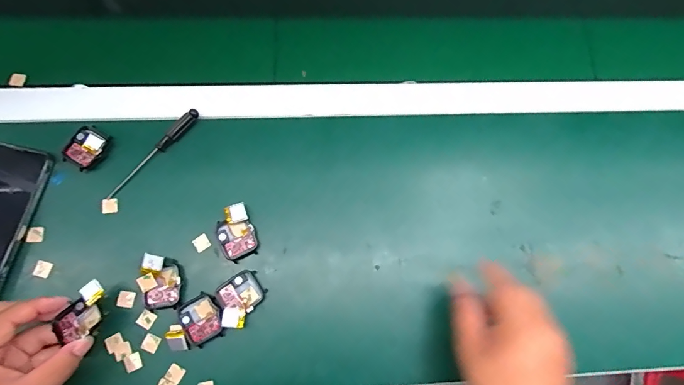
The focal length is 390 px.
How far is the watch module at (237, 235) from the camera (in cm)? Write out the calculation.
Opposite edges: (225, 207), (246, 255)
True span parallel to the image plane ~ 5.6 cm
Apparent span = sqrt((246 - 225)**2 + (255 - 207)**2) = 52 px
Depth = focal length * true span / apparent span = 390 * 5.6 / 52 = 42.0 cm
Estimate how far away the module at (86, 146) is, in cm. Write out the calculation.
Opposite edges: (102, 133), (79, 170)
True span parallel to the image plane ~ 4.8 cm
Apparent span = sqrt((102 - 79)**2 + (170 - 133)**2) = 44 px
Depth = focal length * true span / apparent span = 390 * 4.8 / 44 = 42.5 cm
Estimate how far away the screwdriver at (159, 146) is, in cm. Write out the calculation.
Opposite edges: (108, 199), (197, 110)
True span parallel to the image plane ~ 13.9 cm
Apparent span = sqrt((197 - 108)**2 + (199 - 110)**2) = 126 px
Depth = focal length * true span / apparent span = 390 * 13.9 / 126 = 43.0 cm
